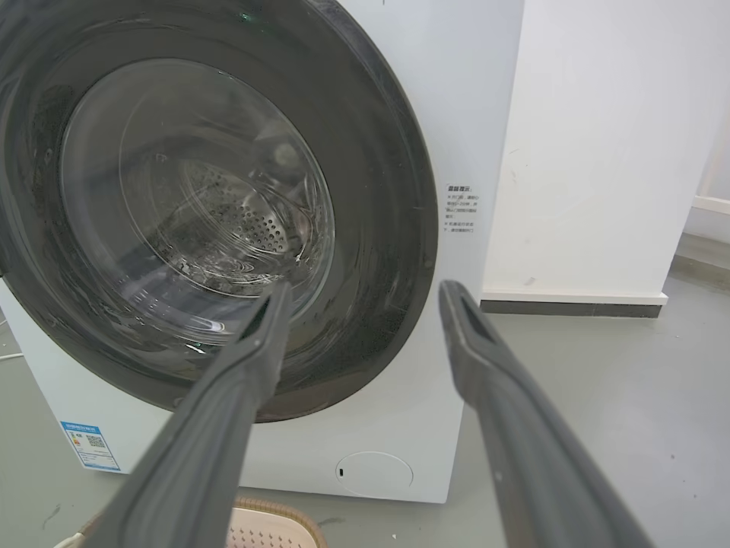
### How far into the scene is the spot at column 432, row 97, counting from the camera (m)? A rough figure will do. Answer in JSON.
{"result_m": 0.32}

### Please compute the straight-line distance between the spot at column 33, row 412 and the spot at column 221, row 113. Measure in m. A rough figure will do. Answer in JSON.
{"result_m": 0.84}

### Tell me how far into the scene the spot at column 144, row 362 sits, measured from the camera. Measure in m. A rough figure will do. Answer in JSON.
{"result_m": 0.45}

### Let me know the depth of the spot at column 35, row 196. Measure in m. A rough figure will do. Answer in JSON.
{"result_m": 0.38}

